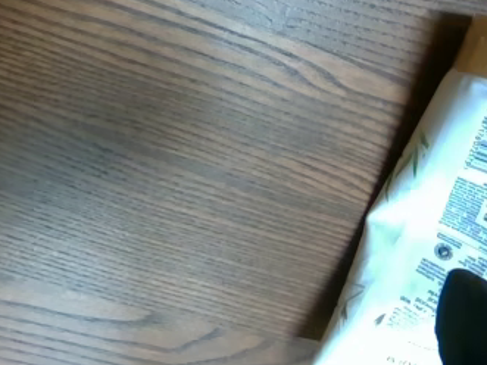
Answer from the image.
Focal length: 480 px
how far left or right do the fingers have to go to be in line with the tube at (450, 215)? 13.7 centimetres to the right
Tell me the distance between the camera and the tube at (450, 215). about 23.7 centimetres
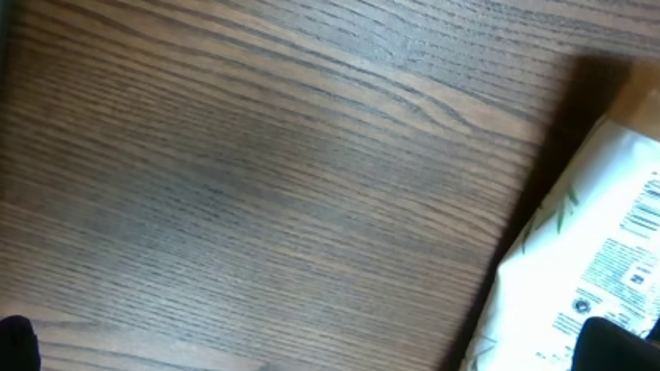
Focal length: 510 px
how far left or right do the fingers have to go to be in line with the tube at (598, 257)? 13.8 centimetres to the right
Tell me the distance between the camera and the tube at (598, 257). about 23.0 centimetres
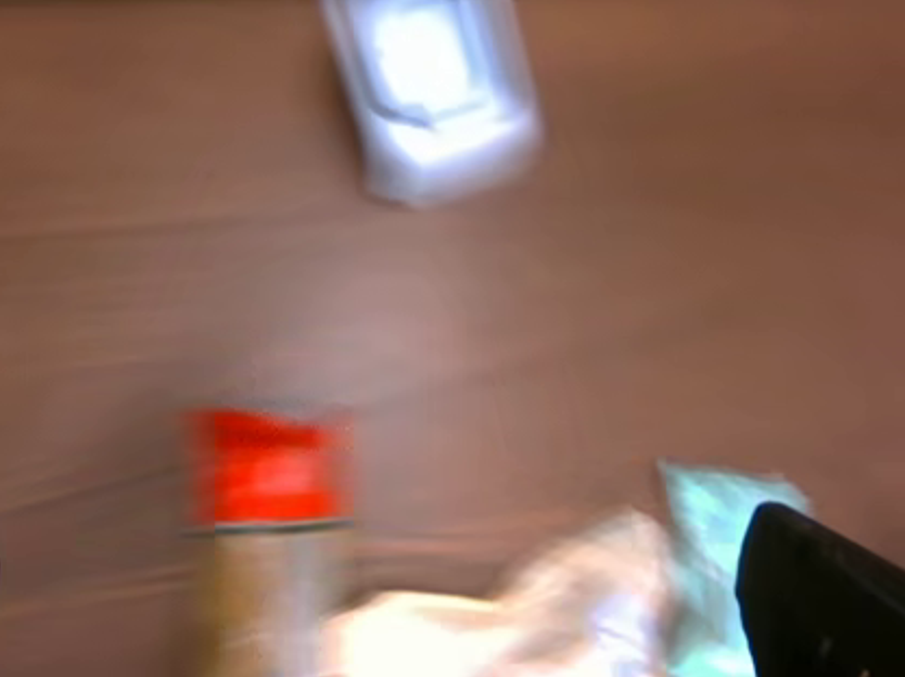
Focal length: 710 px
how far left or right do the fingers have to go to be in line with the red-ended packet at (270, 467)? 5.0 centimetres to the left
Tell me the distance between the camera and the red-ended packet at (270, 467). about 39.9 centimetres
